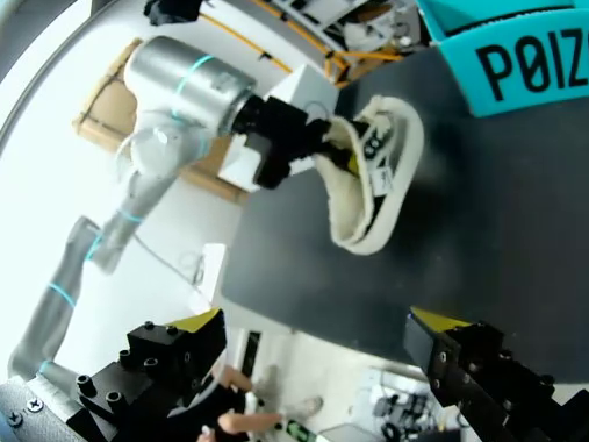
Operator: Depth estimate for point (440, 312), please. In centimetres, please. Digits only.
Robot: 25.8
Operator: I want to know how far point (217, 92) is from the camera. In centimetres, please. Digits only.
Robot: 25.5
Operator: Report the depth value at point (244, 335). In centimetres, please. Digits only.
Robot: 176.0
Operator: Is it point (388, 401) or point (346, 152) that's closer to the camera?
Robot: point (346, 152)
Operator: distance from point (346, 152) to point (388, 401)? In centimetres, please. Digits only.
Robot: 94.5
